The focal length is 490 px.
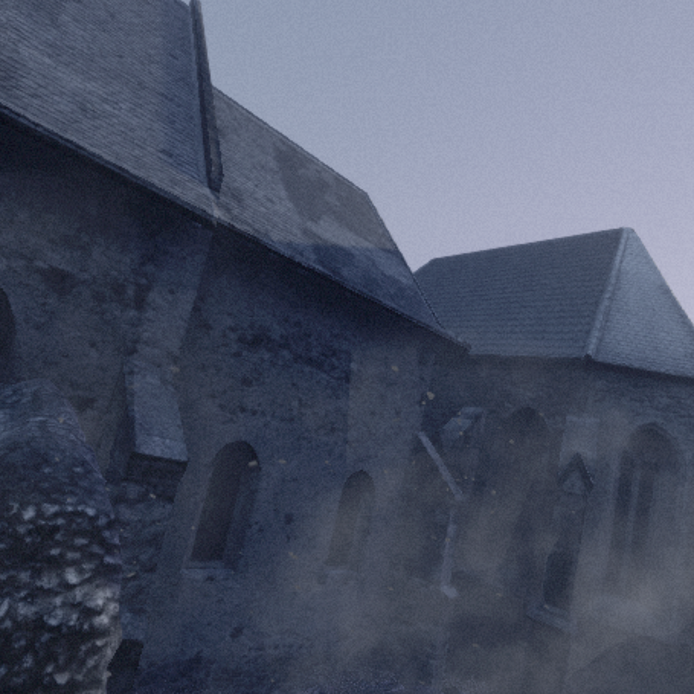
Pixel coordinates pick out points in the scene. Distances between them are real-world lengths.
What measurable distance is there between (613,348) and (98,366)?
34.2 ft

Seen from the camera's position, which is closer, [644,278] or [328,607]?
[328,607]

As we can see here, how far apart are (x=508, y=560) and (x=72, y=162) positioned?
11440 millimetres

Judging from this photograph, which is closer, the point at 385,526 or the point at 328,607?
the point at 328,607

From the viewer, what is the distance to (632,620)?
986 cm

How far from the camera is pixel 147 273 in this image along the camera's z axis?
6.44 metres

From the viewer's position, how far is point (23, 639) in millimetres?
2272

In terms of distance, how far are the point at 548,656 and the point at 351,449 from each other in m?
4.96

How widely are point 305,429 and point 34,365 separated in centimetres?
451

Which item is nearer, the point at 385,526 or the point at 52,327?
the point at 52,327

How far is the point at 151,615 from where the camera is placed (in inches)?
267

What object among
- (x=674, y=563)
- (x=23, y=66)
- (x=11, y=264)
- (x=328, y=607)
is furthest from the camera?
(x=674, y=563)

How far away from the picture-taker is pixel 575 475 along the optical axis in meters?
9.43

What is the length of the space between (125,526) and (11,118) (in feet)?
15.0

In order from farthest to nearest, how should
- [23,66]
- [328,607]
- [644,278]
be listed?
[644,278]
[328,607]
[23,66]

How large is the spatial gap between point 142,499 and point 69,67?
5.87m

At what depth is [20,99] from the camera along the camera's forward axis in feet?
17.6

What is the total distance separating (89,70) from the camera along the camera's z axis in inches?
270

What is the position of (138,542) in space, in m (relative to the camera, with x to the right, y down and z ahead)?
(-2.33, 2.17, 5.19)

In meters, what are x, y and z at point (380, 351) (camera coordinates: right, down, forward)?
(0.64, 0.11, 9.96)

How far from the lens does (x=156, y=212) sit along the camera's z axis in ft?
21.4

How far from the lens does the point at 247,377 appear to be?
25.9 feet

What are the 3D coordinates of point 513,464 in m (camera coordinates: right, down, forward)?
(3.94, 2.84, 11.93)
